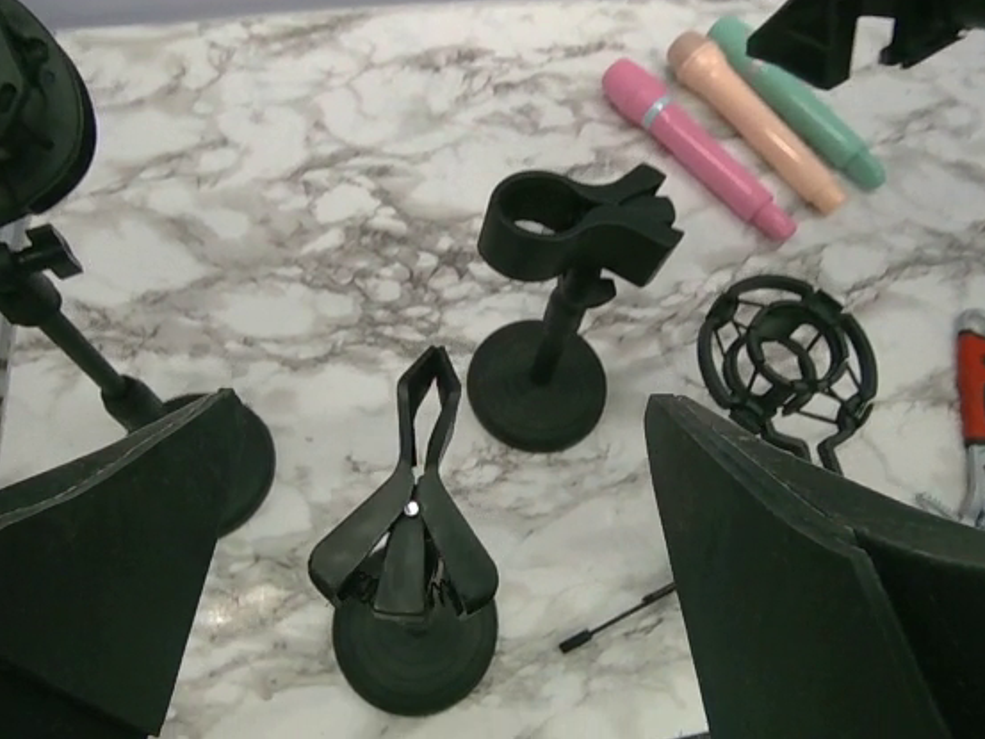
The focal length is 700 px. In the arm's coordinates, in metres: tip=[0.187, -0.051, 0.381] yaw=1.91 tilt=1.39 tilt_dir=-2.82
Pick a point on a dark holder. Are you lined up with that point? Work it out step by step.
Dark holder: pixel (412, 595)
Spot straight below the gripper: (438, 486)
Offset right in the picture ≈ -0.006 m
Offset up in the picture ≈ -0.030 m
Picture right, in the arm's axes = (cos(yaw), sin(yaw)) = (cos(1.91), sin(1.91)) = (-0.333, 0.943)
Picture up, in the arm's axes = (-sin(yaw), cos(yaw)) = (-0.943, -0.333)
Move = offset right · picture right + offset up · picture up = -0.006 · (-0.333, 0.943) + (-0.030) · (-0.943, -0.333) = (0.030, 0.004) m
New position = tip + move = (0.187, -0.051) + (0.030, 0.004) = (0.217, -0.047) m
Length of the move = √(0.030² + 0.004²) = 0.030 m
Lined up (within 0.02 m)? 0.030 ≥ 0.02, so no
